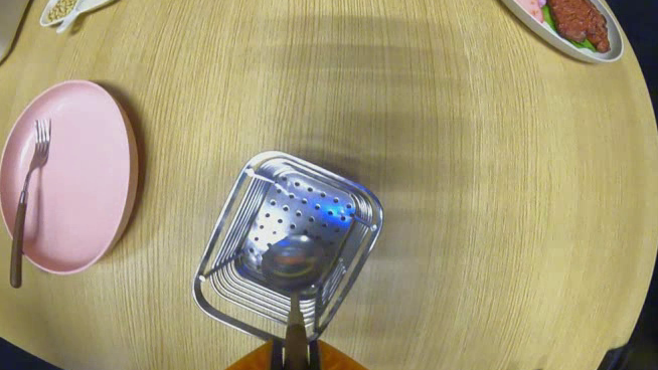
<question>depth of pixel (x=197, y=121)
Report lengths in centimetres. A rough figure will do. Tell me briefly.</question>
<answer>The distance between the lens and pixel (x=197, y=121) is 27 cm.</answer>
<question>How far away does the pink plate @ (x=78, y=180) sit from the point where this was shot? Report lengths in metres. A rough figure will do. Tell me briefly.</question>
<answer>The pink plate @ (x=78, y=180) appears at a camera distance of 0.26 m.</answer>
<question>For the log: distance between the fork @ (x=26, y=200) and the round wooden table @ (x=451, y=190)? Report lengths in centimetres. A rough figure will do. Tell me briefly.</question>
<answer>Going straight from the fork @ (x=26, y=200) to the round wooden table @ (x=451, y=190) covers 42 cm.</answer>
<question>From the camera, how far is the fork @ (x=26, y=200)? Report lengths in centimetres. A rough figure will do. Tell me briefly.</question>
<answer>In this image, the depth of the fork @ (x=26, y=200) is roughly 24 cm.</answer>
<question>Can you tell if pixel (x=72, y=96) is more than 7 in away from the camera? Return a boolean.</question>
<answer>true</answer>
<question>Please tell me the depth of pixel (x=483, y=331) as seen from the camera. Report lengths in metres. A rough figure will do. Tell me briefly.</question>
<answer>Pixel (x=483, y=331) appears at a camera distance of 0.25 m.</answer>
